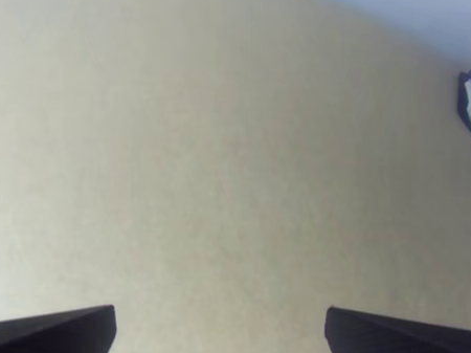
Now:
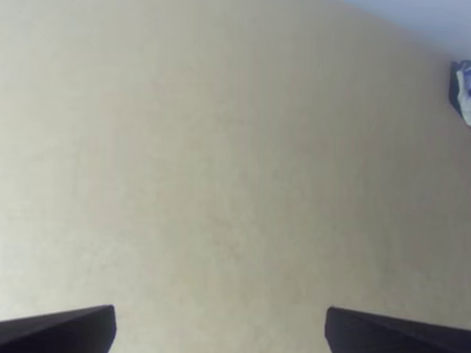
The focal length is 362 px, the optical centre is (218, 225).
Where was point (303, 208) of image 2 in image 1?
[306, 217]
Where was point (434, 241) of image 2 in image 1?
[437, 250]
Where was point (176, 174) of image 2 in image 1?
[179, 180]
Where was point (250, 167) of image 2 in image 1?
[254, 174]
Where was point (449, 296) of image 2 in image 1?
[450, 306]
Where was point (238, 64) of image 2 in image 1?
[243, 68]
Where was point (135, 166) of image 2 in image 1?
[138, 171]
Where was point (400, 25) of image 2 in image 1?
[405, 30]
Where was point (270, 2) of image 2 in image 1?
[276, 5]
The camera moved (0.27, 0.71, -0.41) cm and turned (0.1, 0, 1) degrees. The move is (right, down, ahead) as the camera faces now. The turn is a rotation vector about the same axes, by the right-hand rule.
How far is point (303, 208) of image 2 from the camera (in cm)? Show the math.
Same point in image 1: (306, 217)
Lens distortion: small
With the camera's turn undone = (306, 217) rotated by (-0.1, 0, -1) degrees = (306, 216)
Disparity in y = 216 - 208 = 8 px, too small to triangulate
Depth ≈ 34.8 cm
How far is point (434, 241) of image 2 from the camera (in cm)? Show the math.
Same point in image 1: (437, 250)
Lens distortion: too large to triangulate
Depth ≈ 42.5 cm
